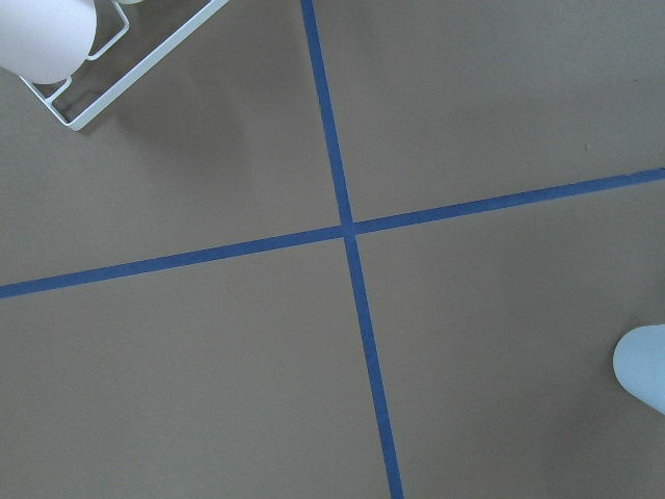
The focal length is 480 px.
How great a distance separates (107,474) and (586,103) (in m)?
0.493

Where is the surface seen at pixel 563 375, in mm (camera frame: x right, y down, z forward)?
(186, 99, 389)

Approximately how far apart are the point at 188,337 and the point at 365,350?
5.62 inches

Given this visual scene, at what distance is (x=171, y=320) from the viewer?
1.280 feet

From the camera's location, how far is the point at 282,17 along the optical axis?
0.402 m

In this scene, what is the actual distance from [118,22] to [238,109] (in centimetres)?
12.2

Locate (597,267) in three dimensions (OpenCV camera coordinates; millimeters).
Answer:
(216, 12, 393)

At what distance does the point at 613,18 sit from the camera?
0.404 metres

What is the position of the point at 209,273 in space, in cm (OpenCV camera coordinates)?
(-10.0, 1.8, 39.2)

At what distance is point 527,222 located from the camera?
15.53 inches

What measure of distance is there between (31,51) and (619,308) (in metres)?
0.458

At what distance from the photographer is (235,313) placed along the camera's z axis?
390 mm

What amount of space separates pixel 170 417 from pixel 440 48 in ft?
1.223

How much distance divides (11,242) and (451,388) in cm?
37.6

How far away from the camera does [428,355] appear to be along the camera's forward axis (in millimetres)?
389

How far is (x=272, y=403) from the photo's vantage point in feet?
1.270

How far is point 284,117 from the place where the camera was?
39.8 centimetres

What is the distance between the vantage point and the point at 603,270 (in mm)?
393
